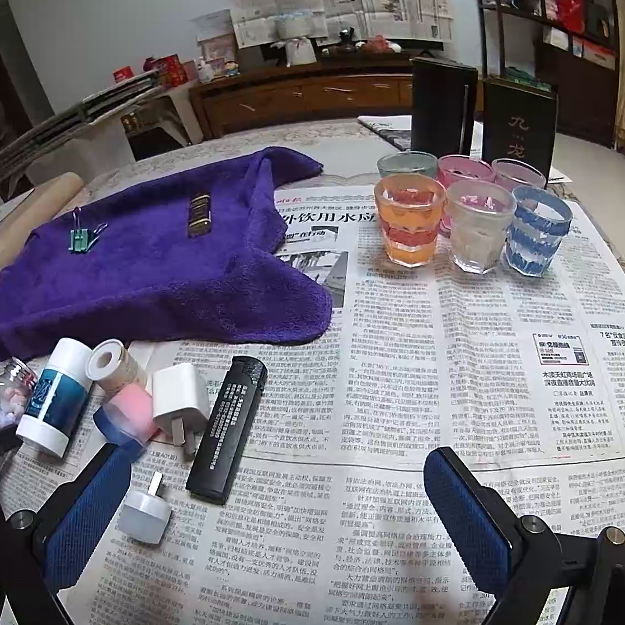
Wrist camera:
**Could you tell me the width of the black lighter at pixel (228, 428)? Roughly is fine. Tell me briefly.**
About 0.02 m.

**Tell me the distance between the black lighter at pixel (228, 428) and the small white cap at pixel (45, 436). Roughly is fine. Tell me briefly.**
My estimate is 0.12 m.

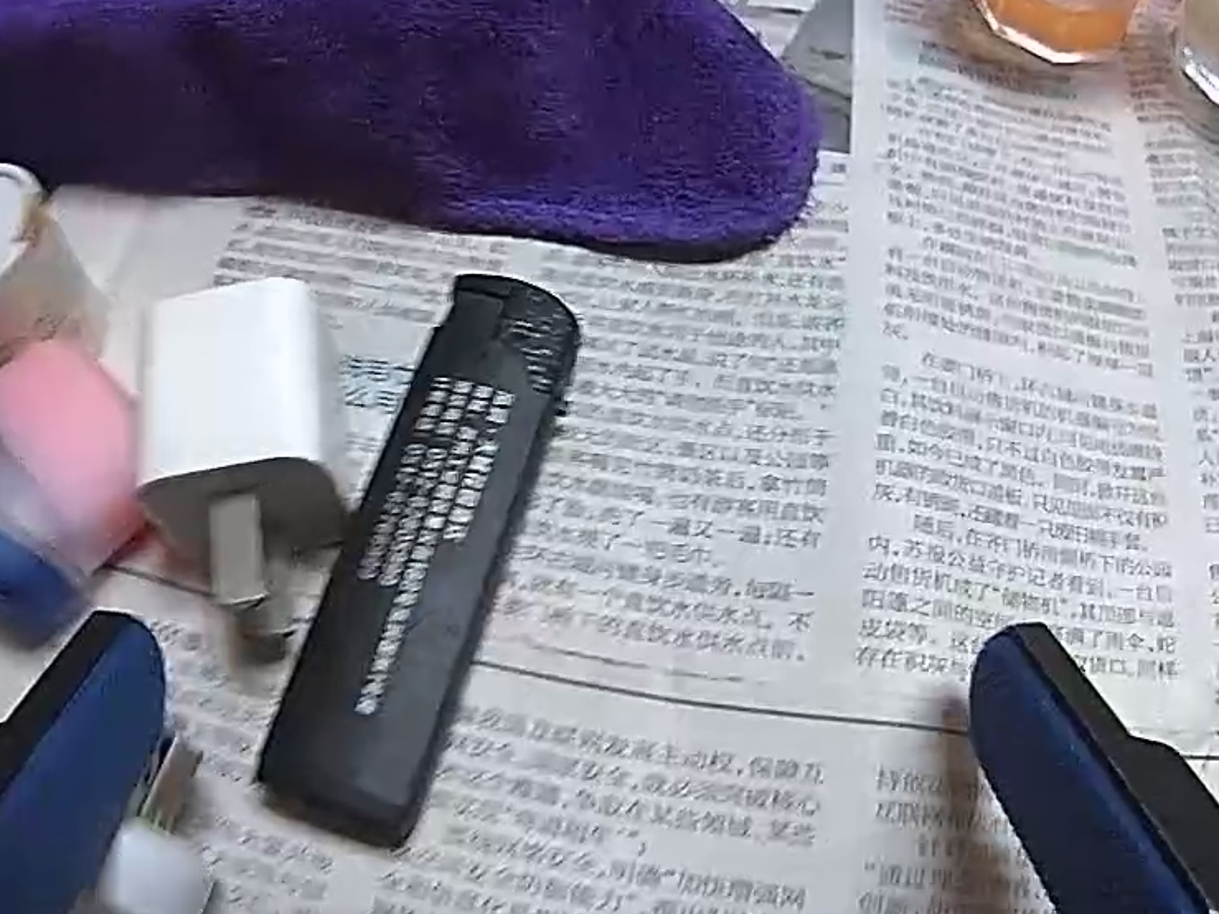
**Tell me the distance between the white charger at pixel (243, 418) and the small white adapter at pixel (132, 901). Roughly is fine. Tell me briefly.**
My estimate is 0.06 m.

